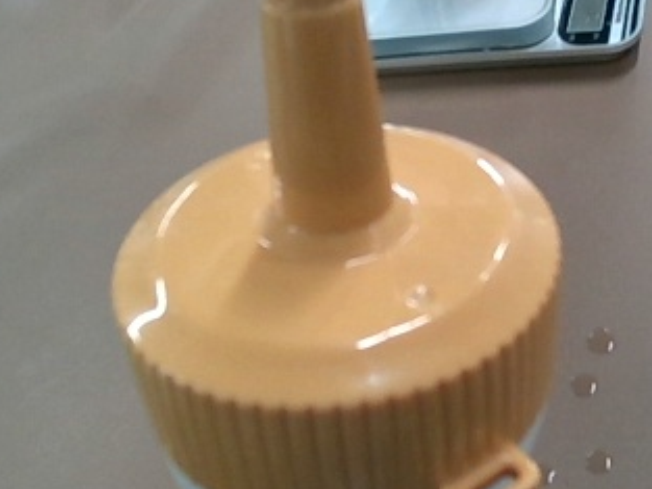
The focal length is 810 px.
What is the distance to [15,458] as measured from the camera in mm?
438

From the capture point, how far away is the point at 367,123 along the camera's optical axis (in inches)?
3.13

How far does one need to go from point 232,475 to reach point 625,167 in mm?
376

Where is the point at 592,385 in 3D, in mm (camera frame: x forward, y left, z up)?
(339, -115, -61)

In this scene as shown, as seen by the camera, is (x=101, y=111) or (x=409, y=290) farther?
(x=101, y=111)

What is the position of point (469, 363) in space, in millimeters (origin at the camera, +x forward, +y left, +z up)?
(74, -13, -11)

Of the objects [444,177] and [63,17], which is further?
[63,17]

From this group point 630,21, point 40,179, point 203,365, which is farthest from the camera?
point 40,179

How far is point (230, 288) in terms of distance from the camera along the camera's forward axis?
8.2 centimetres

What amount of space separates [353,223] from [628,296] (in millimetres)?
310

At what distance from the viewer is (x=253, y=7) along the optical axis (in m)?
0.666

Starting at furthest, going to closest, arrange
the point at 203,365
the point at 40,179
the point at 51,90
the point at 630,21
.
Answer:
the point at 51,90 > the point at 40,179 > the point at 630,21 > the point at 203,365

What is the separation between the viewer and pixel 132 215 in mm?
539

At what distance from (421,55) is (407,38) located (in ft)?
0.048

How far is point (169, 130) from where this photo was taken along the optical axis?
1.929 feet

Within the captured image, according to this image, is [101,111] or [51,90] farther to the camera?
[51,90]

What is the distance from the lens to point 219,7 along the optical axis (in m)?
0.686

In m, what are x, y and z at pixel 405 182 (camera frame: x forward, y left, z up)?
(0.092, -0.009, 0.007)

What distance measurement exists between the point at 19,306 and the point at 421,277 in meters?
0.480

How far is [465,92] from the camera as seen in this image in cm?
50.0

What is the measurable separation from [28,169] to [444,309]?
0.590 metres

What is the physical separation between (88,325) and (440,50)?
265mm

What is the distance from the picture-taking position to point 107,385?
448 mm
